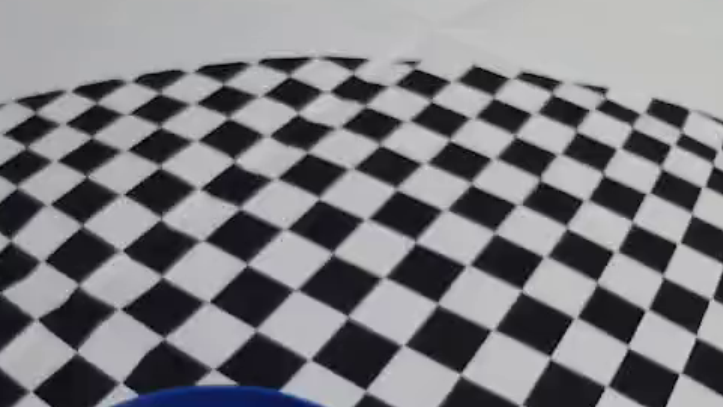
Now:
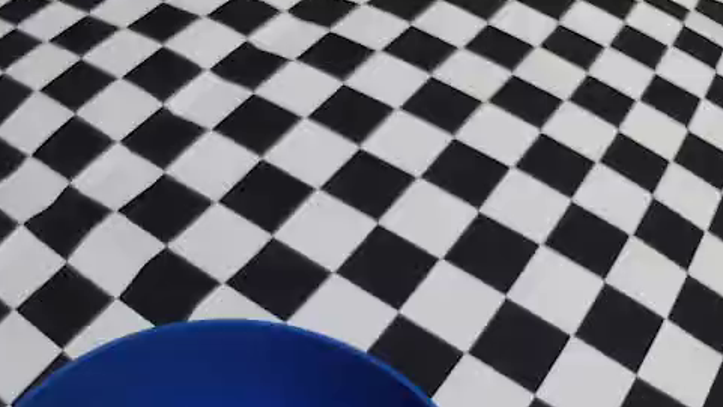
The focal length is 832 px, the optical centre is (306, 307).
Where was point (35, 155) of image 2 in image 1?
[47, 261]
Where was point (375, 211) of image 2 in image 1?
[345, 307]
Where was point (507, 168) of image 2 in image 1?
[463, 267]
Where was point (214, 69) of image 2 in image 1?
[205, 188]
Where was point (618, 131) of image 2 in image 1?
[566, 229]
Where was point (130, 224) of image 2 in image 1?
[132, 321]
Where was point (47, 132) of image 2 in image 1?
[58, 242]
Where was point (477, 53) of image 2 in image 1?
[439, 168]
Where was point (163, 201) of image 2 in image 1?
[161, 302]
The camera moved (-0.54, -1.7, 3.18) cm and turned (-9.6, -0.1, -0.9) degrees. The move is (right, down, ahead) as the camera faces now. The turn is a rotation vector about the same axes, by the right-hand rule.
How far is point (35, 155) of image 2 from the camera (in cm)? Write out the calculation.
Match in image 1: (47, 261)
Lens distortion: too large to triangulate
Depth ≈ 24.8 cm
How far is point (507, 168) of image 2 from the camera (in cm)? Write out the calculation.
Match in image 1: (463, 267)
Lens distortion: too large to triangulate
Depth ≈ 23.7 cm
